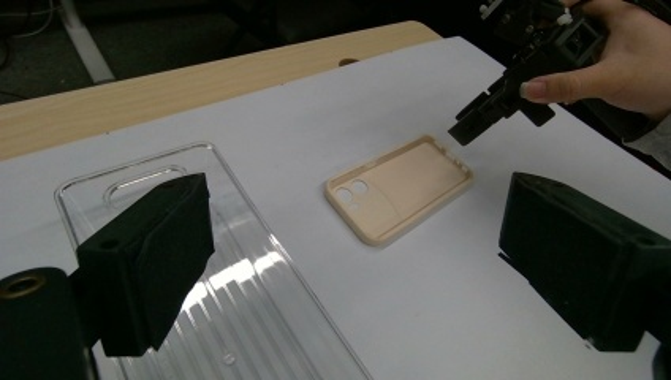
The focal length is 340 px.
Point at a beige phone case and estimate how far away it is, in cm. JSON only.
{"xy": [401, 189], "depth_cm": 36.4}
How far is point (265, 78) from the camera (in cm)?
45.8
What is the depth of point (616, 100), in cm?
26.0
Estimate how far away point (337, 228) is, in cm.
31.7
